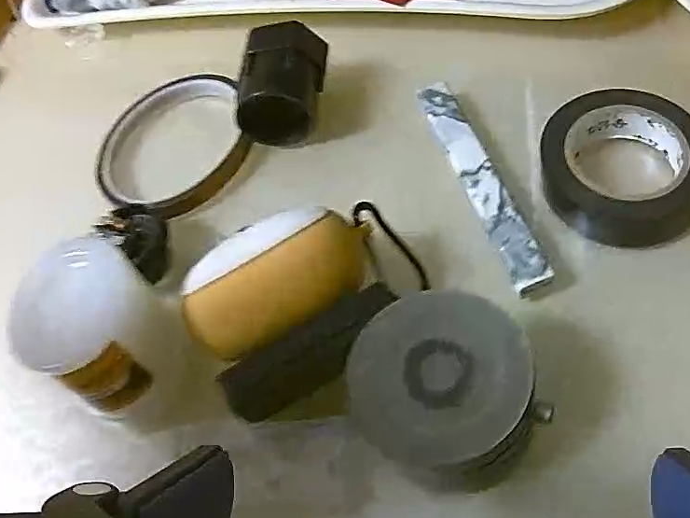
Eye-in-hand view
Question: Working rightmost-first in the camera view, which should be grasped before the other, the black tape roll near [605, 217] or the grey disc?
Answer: the black tape roll

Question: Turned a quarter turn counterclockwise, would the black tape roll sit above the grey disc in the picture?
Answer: yes

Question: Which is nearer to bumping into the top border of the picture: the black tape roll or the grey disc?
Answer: the black tape roll

